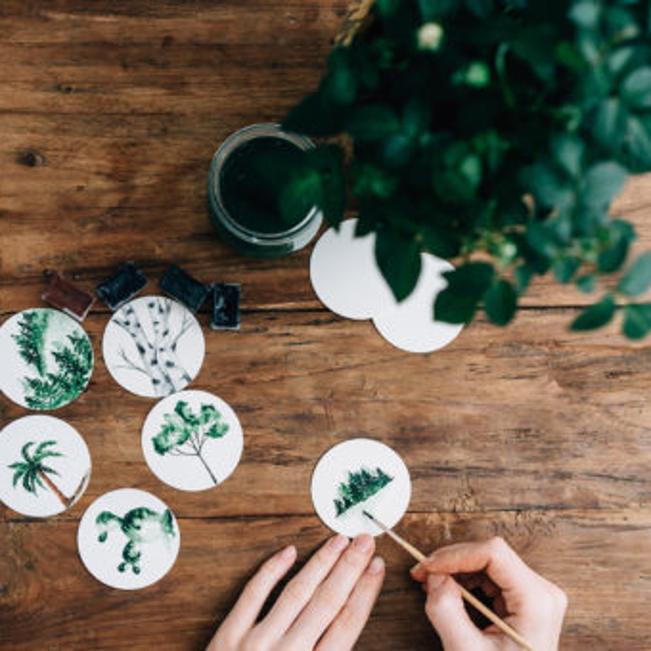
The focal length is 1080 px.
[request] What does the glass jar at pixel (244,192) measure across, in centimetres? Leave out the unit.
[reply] 7.3
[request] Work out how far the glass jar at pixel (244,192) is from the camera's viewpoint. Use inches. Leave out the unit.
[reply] 23.4
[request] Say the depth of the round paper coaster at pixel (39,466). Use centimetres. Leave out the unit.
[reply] 63.2
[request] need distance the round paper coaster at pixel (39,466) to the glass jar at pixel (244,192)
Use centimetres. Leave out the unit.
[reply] 20.0
